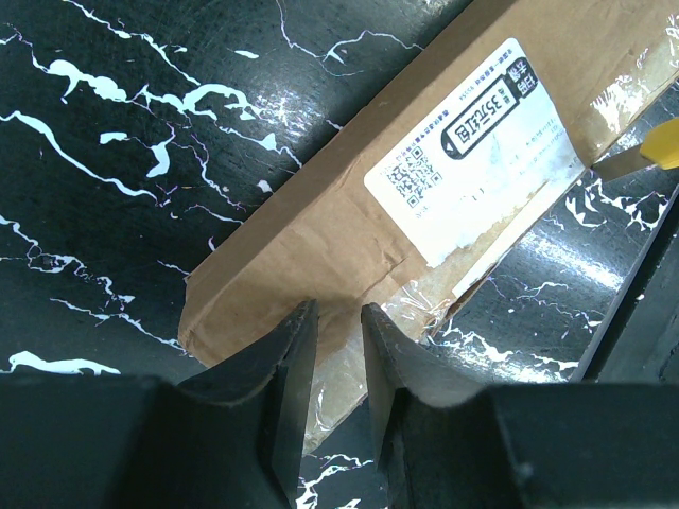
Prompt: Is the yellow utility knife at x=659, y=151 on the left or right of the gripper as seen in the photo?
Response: right

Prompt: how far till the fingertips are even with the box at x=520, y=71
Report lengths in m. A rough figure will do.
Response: about 0.07 meters

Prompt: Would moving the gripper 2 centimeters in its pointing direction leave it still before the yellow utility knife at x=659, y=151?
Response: yes

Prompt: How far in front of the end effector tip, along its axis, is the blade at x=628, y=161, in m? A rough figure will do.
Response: about 0.05 meters

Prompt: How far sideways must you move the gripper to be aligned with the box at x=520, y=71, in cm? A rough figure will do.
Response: 7 centimeters right

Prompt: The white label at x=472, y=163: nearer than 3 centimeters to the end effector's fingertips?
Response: no

